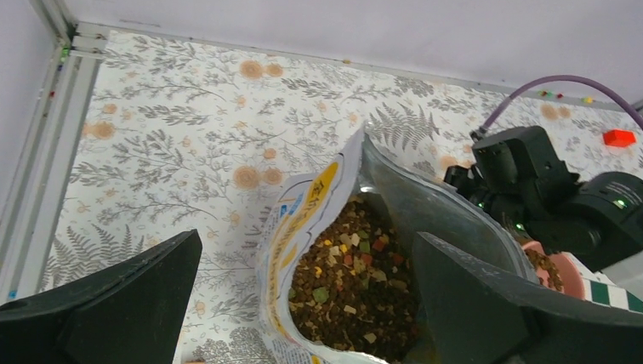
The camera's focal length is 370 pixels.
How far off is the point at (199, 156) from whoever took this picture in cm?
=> Roughly 55.6 cm
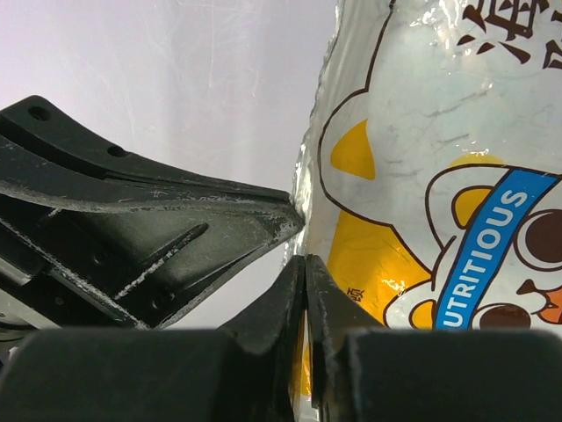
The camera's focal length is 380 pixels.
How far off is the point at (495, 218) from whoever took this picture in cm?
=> Roughly 14.9 cm
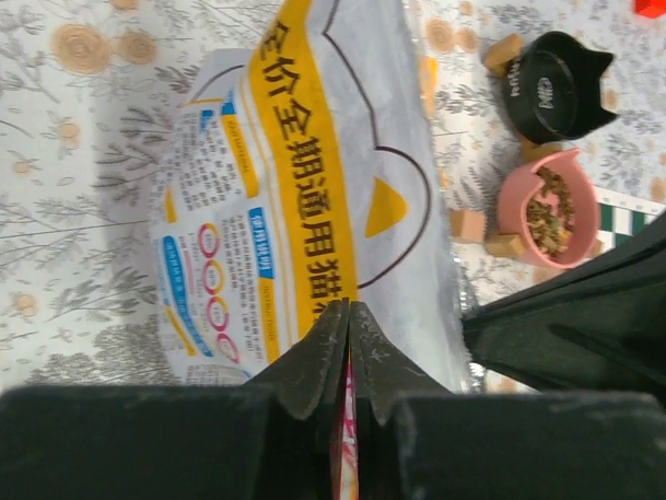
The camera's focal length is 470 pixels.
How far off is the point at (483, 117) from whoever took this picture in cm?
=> Roughly 54.4 cm
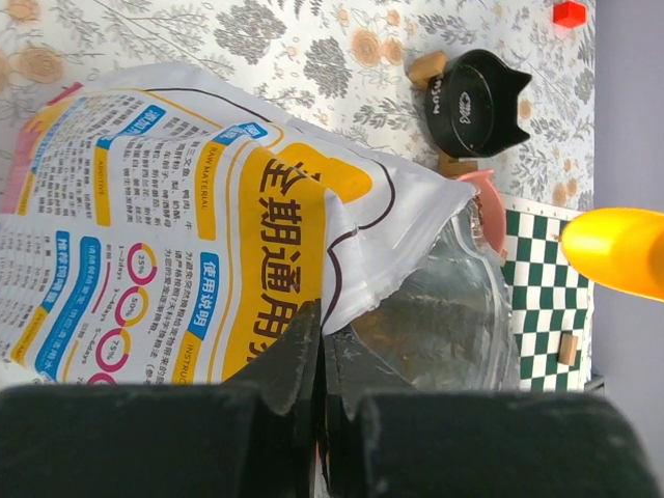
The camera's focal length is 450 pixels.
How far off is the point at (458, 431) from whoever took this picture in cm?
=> Roughly 3.2 cm
